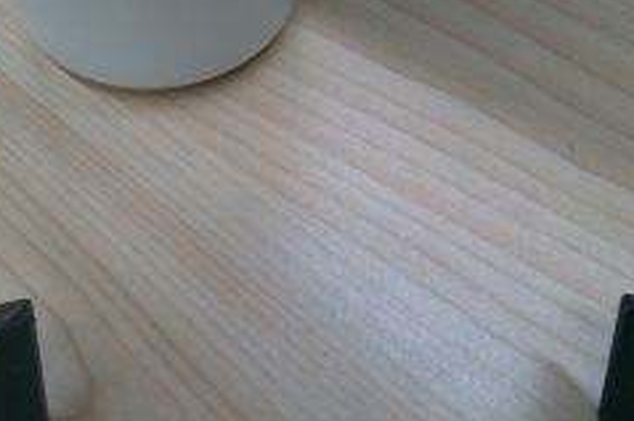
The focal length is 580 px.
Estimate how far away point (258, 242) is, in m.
0.113
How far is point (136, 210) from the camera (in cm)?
11.6
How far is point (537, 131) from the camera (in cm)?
12.5
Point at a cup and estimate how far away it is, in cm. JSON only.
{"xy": [147, 22], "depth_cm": 11.1}
